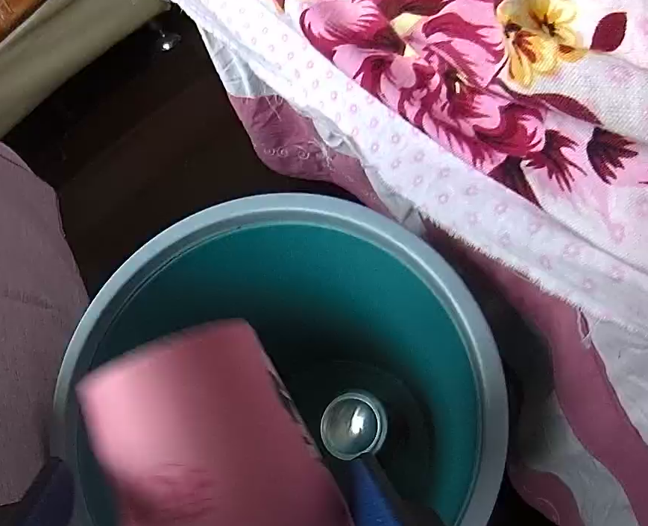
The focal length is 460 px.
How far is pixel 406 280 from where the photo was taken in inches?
9.23

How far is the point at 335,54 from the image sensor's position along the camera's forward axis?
184 mm

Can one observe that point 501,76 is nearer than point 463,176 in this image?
Yes

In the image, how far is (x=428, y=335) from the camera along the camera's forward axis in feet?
0.831

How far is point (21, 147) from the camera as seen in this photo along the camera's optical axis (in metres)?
1.045

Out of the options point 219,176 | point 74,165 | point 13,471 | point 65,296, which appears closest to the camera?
point 13,471

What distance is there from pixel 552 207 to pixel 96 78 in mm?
1284

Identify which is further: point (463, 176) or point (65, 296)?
point (65, 296)

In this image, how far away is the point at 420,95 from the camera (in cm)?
16.8

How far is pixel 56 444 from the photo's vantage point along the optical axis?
20.7 cm

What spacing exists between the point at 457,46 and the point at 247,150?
2.636ft

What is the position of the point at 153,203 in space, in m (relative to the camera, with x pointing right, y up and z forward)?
(-0.347, 0.133, 0.907)

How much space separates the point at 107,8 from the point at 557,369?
1.070 m

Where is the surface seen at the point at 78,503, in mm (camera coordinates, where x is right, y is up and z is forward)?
(-127, -127, 193)

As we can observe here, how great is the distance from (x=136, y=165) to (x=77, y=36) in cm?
34.7

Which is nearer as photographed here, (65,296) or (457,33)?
(457,33)

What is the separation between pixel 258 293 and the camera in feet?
0.982

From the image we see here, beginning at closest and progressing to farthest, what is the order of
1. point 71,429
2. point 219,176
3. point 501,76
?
point 501,76, point 71,429, point 219,176

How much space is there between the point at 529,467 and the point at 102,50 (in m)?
1.125

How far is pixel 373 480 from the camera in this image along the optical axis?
0.099m

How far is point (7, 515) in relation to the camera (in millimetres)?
67

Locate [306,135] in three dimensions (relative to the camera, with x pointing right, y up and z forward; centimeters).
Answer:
(-1.5, 14.5, 50.7)

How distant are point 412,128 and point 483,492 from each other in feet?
0.520
